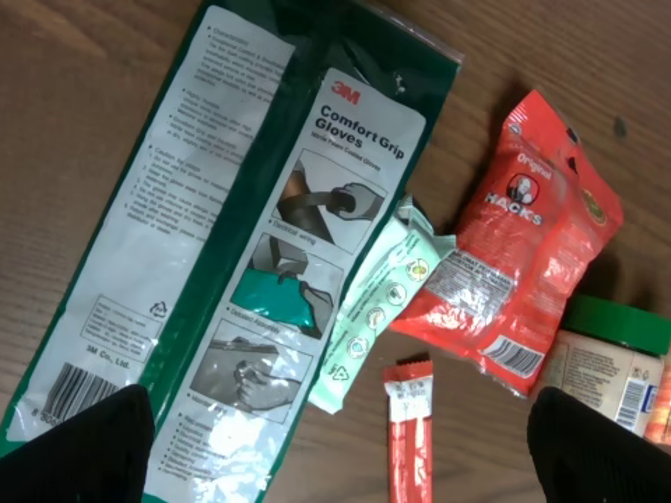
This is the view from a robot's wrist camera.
Camera-to-point 464,382 range? Round it. 30 cm
distance from camera to point 292,320? Round it. 23 cm
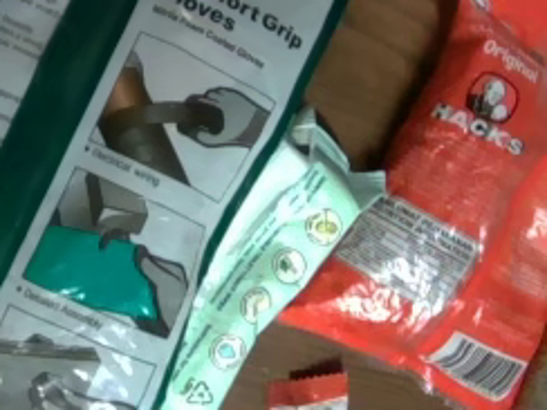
Camera-to-point 512,131 range? Round it. 27 cm
distance from camera to point 335,106? Round it. 29 cm
